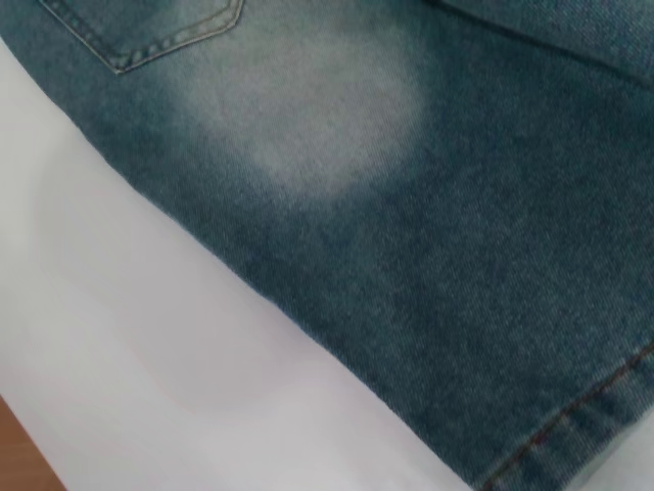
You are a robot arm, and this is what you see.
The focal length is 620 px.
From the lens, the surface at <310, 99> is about 23 cm away.
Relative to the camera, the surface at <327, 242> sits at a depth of 21 cm.
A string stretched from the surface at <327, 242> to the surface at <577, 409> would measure 9 cm.
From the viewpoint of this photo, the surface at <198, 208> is 23 cm away.
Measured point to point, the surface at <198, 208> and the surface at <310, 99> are 6 cm apart.
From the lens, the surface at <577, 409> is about 17 cm away.
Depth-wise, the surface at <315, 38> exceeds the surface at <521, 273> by 5 cm.
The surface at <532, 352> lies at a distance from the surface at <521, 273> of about 2 cm.
